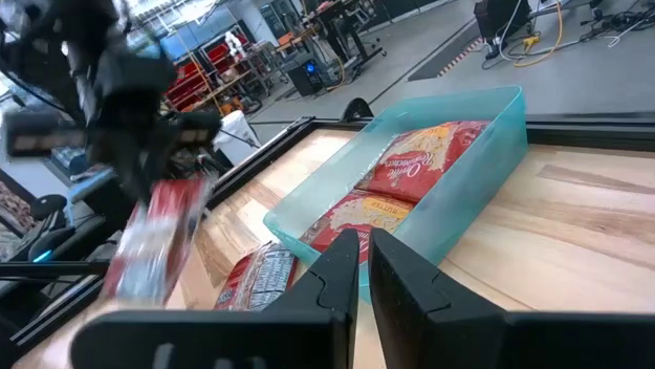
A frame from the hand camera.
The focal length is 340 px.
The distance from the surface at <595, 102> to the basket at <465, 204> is 222.0 cm.
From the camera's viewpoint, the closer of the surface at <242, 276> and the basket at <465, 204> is the basket at <465, 204>.
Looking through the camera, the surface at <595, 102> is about 192.1 cm away.
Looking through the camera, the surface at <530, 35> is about 308.3 cm away.
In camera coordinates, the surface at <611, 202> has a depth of 26.1 cm.
